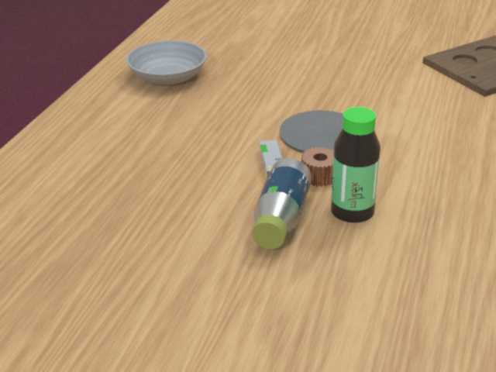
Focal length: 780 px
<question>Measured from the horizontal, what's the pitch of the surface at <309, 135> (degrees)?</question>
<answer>0</answer>
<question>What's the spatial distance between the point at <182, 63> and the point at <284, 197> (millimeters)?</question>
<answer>388</answer>
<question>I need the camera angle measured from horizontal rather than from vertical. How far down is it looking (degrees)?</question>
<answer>34</answer>
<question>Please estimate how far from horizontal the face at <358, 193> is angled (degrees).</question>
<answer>90</answer>
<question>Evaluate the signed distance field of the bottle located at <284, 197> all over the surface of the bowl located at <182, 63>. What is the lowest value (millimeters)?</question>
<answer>246</answer>
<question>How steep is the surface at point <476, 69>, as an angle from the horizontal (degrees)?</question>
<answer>0</answer>
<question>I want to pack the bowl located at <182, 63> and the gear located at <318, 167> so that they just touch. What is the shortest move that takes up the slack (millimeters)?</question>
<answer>230</answer>
